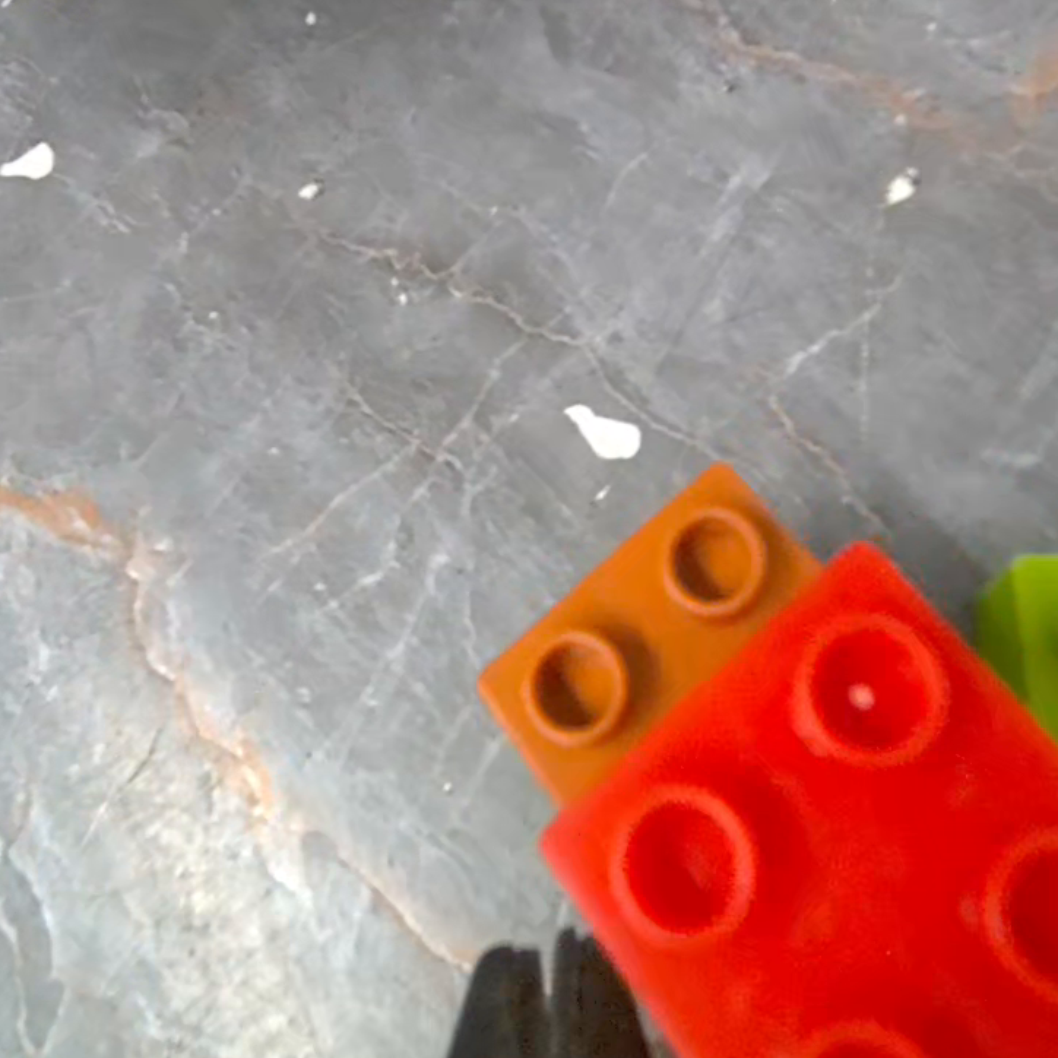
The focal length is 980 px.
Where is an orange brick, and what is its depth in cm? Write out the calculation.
Position in the image: (710, 566)
Endpoints: (518, 746), (771, 516)
Size in the image = sqrt((771 - 518)^2 + (746 - 516)^2) = 342 px
True size: about 3.0 cm
Distance from the camera = focal length * true size / size in the image = 980 * 3.0 / 342 = 8.6 cm
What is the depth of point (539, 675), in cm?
8.8
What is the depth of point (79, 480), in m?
0.153
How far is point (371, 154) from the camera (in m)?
0.162
